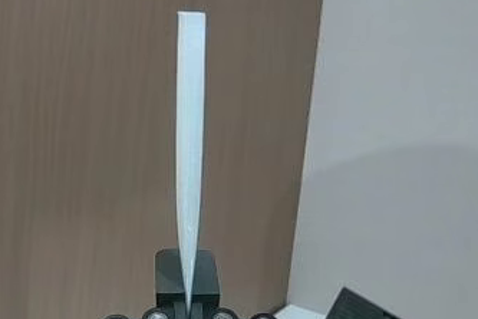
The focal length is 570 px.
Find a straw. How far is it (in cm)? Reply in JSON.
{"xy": [191, 158], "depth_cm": 16.7}
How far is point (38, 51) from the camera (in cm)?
37.0
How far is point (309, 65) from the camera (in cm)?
76.9
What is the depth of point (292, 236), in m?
0.809
